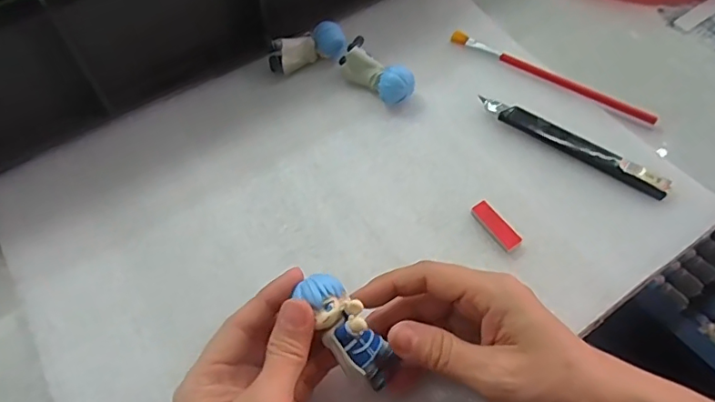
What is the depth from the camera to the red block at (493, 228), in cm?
33.9
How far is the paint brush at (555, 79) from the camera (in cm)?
40.8
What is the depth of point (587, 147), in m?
0.363
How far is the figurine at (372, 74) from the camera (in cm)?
39.9
